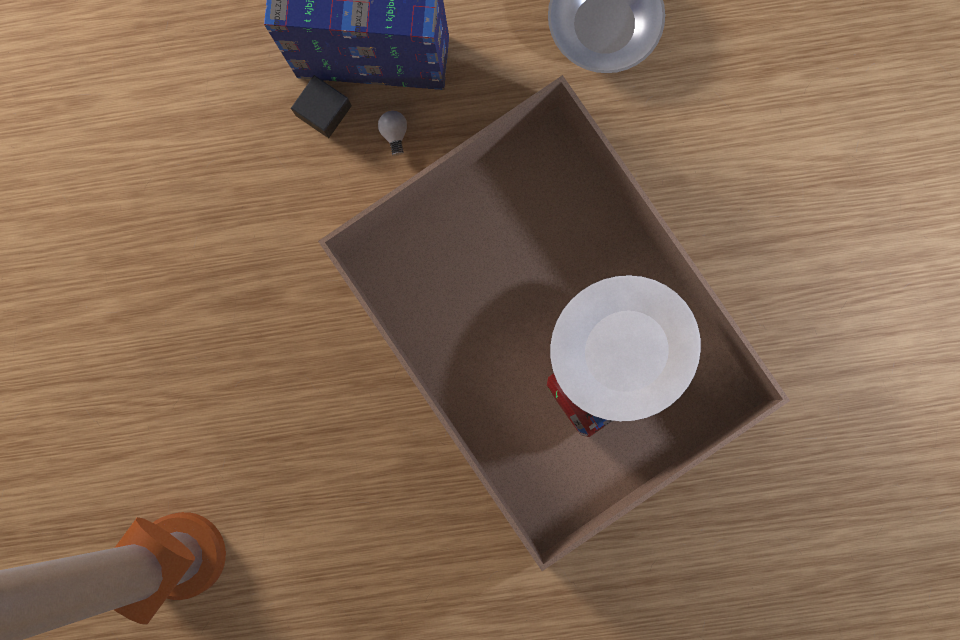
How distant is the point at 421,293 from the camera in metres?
1.646

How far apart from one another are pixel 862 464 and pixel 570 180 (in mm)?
437

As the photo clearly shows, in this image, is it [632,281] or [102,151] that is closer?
[632,281]

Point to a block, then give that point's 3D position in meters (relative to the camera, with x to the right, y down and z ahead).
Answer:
[321, 106], at (-0.169, -0.228, 1.621)

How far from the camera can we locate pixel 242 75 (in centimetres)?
167.0

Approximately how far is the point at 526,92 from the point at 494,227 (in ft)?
0.503

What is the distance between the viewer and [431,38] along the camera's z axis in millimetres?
1444

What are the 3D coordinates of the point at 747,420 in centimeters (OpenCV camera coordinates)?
(27.2, 10.2, 154.6)

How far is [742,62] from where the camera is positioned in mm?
1659

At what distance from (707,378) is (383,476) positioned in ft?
1.195

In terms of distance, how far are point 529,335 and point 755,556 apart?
0.338m

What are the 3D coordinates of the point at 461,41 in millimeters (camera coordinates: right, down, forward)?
(-20, -306, 1668)

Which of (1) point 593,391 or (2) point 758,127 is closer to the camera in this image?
(1) point 593,391

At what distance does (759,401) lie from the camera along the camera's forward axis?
1.630m

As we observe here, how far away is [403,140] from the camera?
166.1cm

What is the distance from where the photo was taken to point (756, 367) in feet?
5.050

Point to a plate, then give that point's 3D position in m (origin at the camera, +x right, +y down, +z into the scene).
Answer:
[625, 348], at (0.149, 0.029, 1.558)

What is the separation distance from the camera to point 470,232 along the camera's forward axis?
1.650m
